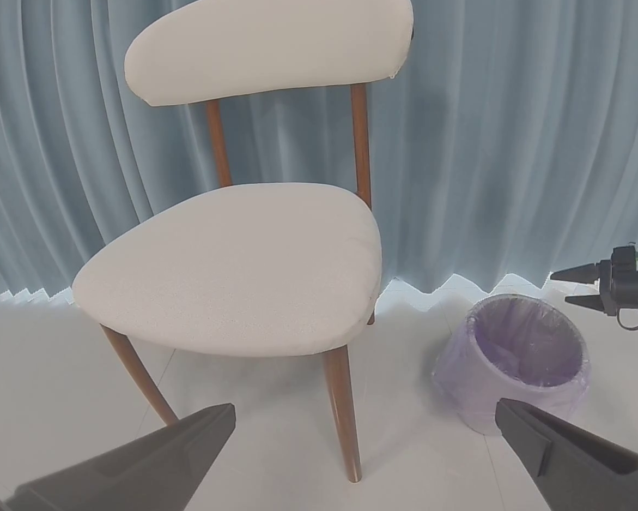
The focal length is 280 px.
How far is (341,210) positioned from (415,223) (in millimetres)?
400

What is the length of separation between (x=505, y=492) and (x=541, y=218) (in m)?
0.730

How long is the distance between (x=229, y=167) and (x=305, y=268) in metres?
0.417

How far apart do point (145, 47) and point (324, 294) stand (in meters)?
0.482

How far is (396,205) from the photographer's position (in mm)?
726

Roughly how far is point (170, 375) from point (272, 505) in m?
0.428

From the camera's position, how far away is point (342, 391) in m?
0.298

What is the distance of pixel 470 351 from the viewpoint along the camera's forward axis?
1.319 ft

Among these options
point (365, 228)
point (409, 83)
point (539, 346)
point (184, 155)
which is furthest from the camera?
point (184, 155)

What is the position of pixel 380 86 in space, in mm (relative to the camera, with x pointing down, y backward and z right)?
(-351, -525, 117)

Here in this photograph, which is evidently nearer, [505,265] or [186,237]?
[186,237]

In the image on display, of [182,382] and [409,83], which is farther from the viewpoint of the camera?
[182,382]

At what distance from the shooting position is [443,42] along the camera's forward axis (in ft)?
1.484

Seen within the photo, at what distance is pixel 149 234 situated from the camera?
1.264 feet

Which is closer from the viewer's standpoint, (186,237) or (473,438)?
(186,237)

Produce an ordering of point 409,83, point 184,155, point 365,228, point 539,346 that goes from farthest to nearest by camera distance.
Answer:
1. point 184,155
2. point 409,83
3. point 539,346
4. point 365,228

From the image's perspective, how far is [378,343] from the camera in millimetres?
709

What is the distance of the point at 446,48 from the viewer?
455 mm

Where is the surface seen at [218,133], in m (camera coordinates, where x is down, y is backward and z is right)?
(-0.246, -0.543, -0.209)

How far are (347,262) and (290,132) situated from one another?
1.366 feet

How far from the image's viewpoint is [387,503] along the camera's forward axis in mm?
391

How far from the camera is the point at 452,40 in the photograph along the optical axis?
0.438 metres

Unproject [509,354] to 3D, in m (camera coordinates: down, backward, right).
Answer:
(0.201, -0.470, 0.379)
